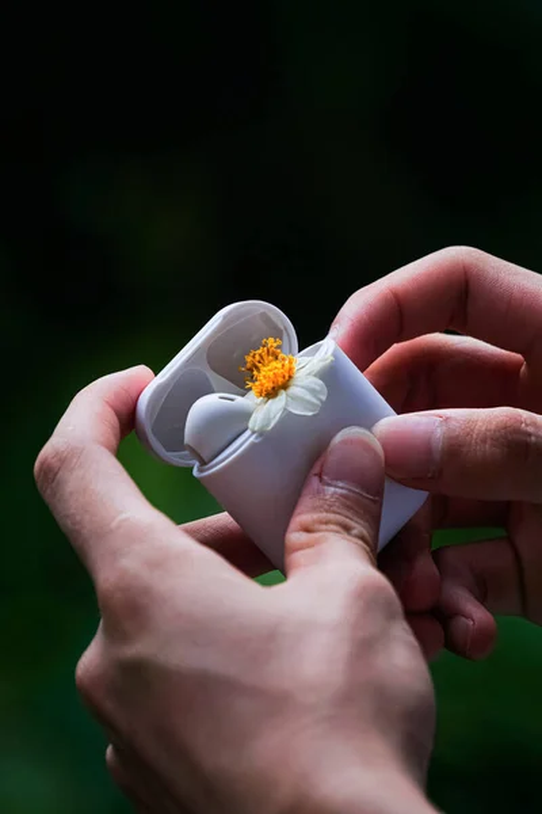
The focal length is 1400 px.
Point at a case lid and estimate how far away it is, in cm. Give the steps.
Location: (206, 373)
Opposite edges: (142, 442), (270, 305)
Span in pixels = √((270 − 142)² + (442 − 305)²) = 187 px
Physical span ≈ 4.4 cm
Depth = focal length × physical span / span in pixels = 1400 × 4.4 / 187 = 32.9 cm
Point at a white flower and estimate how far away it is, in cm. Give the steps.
Location: (285, 383)
Opposite edges: (248, 423), (334, 346)
Span in pixels = √((334 − 248)² + (423 − 346)²) = 115 px
Physical span ≈ 2.5 cm
Depth = focal length × physical span / span in pixels = 1400 × 2.5 / 115 = 30.4 cm
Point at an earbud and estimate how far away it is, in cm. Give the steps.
Location: (216, 423)
Opposite edges: (189, 451), (243, 396)
Span in pixels = √((243 − 189)² + (451 − 396)²) = 77 px
Physical span ≈ 1.7 cm
Depth = focal length × physical span / span in pixels = 1400 × 1.7 / 77 = 30.9 cm
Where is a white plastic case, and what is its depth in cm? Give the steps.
Location: (274, 452)
Opposite edges: (174, 360), (399, 528)
Span in pixels = √((399 − 174)² + (528 − 360)²) = 281 px
Physical span ≈ 6.3 cm
Depth = focal length × physical span / span in pixels = 1400 × 6.3 / 281 = 31.4 cm
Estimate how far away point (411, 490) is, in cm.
32.6
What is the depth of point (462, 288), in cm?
37.4
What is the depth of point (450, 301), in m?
0.375
